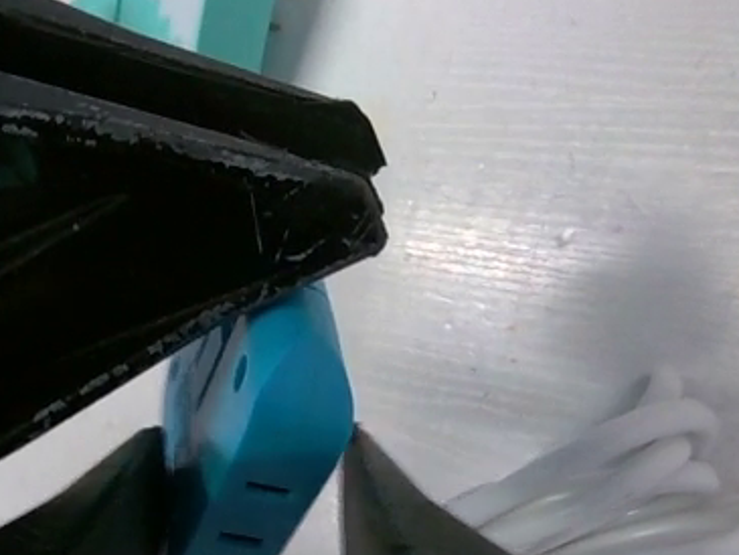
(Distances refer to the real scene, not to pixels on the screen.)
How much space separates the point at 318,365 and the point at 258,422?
12mm

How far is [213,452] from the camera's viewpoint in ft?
0.393

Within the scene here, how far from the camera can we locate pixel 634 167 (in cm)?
24.0

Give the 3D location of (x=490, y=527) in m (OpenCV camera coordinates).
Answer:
(0.031, 0.065, 0.206)

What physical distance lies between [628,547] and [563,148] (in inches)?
4.70

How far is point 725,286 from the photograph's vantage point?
22.1 cm

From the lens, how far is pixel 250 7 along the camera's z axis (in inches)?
11.88

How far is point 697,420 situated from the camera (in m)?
0.191

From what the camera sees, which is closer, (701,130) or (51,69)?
(51,69)

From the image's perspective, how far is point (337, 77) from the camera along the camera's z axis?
1.014ft

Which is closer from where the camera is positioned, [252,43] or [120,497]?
[120,497]

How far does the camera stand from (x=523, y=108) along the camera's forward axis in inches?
10.36

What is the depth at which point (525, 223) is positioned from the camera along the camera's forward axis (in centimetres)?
25.6

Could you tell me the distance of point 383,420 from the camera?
272 millimetres

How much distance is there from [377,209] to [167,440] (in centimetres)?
6.2

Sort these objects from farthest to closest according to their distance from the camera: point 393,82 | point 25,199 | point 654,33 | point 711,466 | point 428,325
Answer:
1. point 393,82
2. point 428,325
3. point 654,33
4. point 711,466
5. point 25,199

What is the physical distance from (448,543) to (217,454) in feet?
0.139

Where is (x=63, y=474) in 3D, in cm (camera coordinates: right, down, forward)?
(-15.0, 9.7, 37.0)

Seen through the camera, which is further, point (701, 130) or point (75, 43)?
point (701, 130)

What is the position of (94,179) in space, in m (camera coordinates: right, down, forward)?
(-0.036, -0.013, 0.103)

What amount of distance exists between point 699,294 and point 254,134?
148 mm

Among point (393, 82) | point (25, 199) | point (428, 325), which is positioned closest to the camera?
point (25, 199)

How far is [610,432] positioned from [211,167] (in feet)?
0.402
